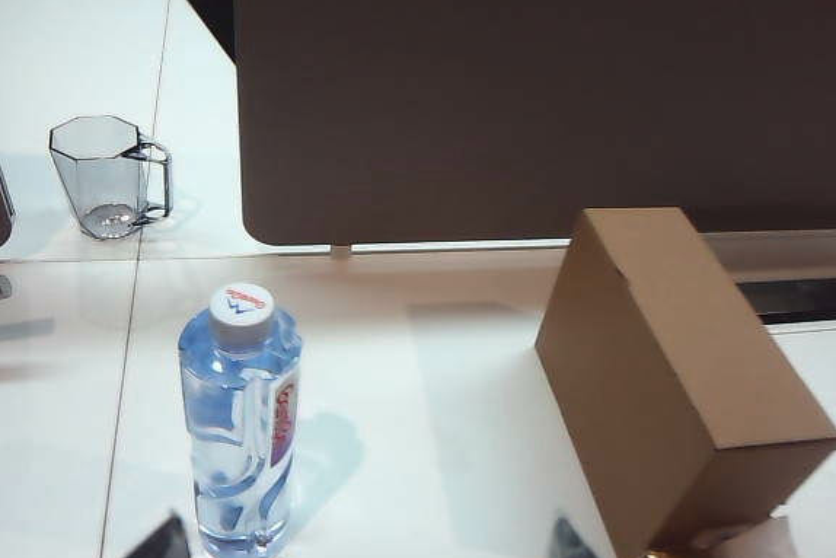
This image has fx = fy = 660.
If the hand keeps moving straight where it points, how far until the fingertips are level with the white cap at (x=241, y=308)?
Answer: Still 214 mm.
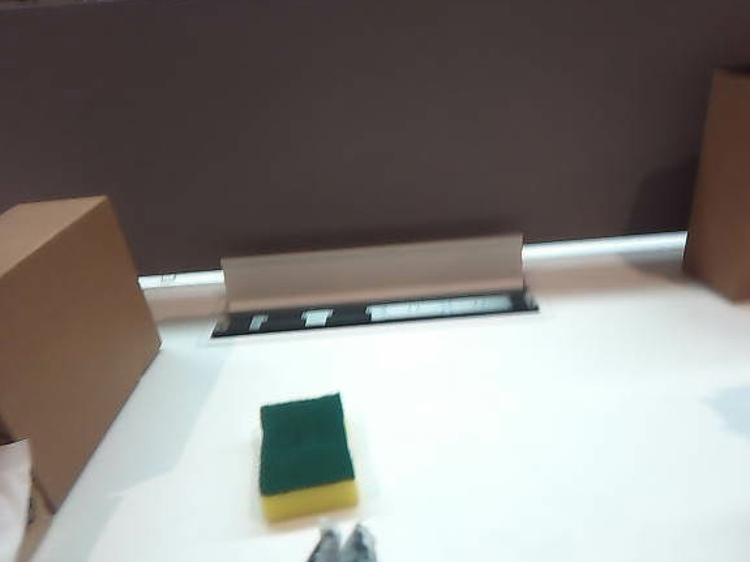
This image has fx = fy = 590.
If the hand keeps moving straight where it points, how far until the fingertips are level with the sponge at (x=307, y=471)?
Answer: Still 246 mm.
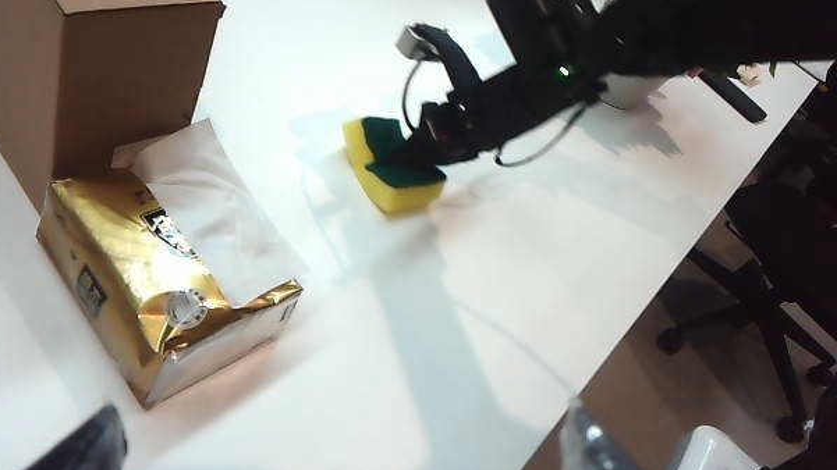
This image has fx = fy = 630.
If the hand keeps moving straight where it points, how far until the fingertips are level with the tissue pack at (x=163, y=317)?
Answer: Still 201 mm.
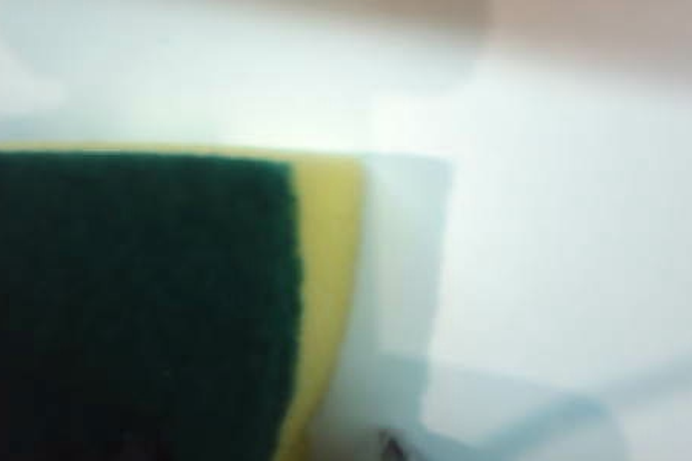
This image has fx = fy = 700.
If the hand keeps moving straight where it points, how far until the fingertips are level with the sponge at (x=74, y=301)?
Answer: Still 14 mm.
